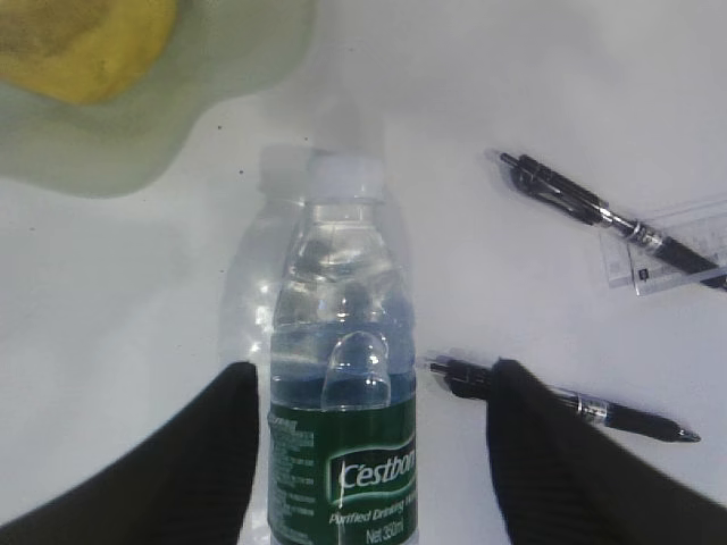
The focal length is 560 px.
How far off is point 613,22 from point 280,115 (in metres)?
0.171

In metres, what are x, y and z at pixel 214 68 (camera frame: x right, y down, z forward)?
(-0.066, -0.081, 0.247)

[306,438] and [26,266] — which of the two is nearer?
[306,438]

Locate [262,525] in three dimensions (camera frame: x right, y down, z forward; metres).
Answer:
(-0.046, 0.124, 0.256)

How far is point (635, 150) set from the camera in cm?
28.1

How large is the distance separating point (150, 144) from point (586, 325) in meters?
0.222

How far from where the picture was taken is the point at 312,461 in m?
0.204

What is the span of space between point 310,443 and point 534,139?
0.575 ft

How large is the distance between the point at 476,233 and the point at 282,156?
0.324ft

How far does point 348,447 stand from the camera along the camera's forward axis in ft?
0.663

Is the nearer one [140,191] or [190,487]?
[190,487]

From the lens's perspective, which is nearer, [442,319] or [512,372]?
[512,372]

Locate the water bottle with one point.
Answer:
[342,342]

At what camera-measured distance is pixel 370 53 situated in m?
0.259

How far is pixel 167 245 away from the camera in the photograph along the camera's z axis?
0.246 m

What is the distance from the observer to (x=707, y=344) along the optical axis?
28.9cm

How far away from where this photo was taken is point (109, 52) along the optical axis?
19.7 centimetres

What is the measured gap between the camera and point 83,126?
23.9cm
